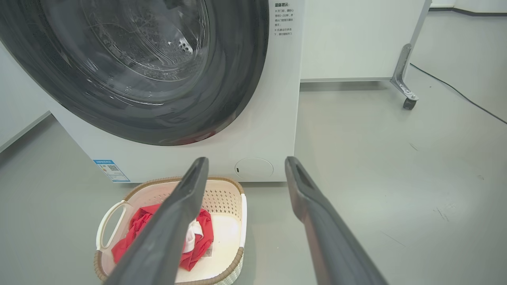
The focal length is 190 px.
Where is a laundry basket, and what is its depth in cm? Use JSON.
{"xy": [229, 209], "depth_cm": 49.6}
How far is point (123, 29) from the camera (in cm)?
37.2
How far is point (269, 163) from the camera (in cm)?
55.0
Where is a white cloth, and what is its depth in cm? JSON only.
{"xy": [194, 230], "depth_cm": 45.7}
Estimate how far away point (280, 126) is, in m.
0.465
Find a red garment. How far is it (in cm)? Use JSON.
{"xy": [143, 215], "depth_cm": 45.3}
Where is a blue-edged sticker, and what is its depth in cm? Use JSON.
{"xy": [108, 166], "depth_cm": 58.5}
